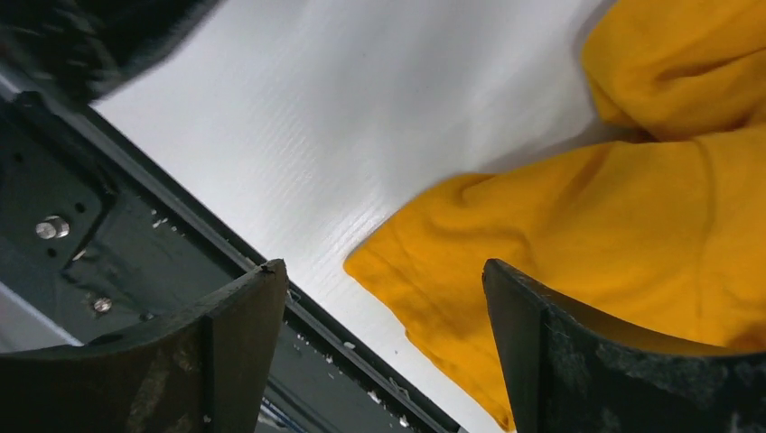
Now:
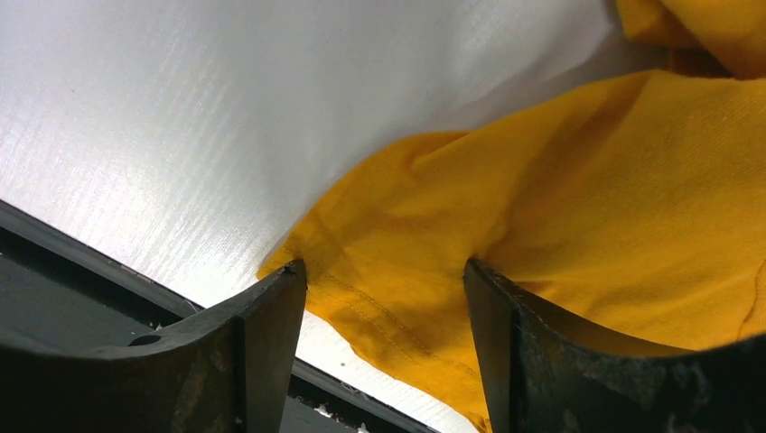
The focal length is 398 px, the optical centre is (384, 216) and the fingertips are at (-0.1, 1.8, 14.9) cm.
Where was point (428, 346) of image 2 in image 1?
[463, 335]
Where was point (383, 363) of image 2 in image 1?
[428, 343]
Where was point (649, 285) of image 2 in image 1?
[626, 291]
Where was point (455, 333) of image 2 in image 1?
[481, 328]
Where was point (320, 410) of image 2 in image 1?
[372, 395]
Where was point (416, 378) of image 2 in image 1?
[452, 360]
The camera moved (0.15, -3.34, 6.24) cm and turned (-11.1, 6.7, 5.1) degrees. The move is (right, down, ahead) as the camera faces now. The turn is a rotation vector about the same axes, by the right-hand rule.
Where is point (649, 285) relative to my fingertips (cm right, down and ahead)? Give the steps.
In image 1: (626, 291)
Lens distortion: small
Without the rotation = (626, 291) rotated by (11.1, -6.7, -5.1) degrees = (566, 193)
Shift in y = 193 - 285 = -92 px
Pixels from centre = 193 - 216 = -23 px
Depth = (focal length · move down - pixels from centre · move ahead) / shift = (398 · (-3.34) - (-23) · 6.24) / (-92) = (-1329.32 - (-143.52)) / (-92) = -1185.8 / (-92) = 12.9 cm
Right of the camera = (x - centre x) · depth / focal length = (649 - 384) · 12.9 / 398 = 8.6 cm
Down from the camera = (y - centre y) · depth / focal length = (285 - 216) · 12.9 / 398 = 2.2 cm
Offset = (right, down, depth) - fingertips = (8.6, 2.2, 12.9) - (-0.1, 1.8, 14.9) = (8.7, 0.4, -2.0) cm
Between the fingers? no
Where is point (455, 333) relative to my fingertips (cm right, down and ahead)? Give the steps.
In image 1: (481, 328)
Lens distortion: small
Without the rotation = (481, 328) rotated by (11.1, -6.7, -5.1) degrees = (436, 240)
Shift in y = 240 - 333 = -93 px
Pixels from centre = 240 - 216 = 24 px
Depth = (focal length · move down - pixels from centre · move ahead) / shift = (398 · (-3.34) - 24 · 6.24) / (-93) = (-1329.32 - 149.76) / (-93) = -1479.08 / (-93) = 15.9 cm
Right of the camera = (x - centre x) · depth / focal length = (455 - 384) · 15.9 / 398 = 2.8 cm
Down from the camera = (y - centre y) · depth / focal length = (333 - 216) · 15.9 / 398 = 4.7 cm
Offset = (right, down, depth) - fingertips = (2.8, 4.7, 15.9) - (-0.1, 1.8, 14.9) = (2.9, 2.9, 1.0) cm
Between the fingers? no
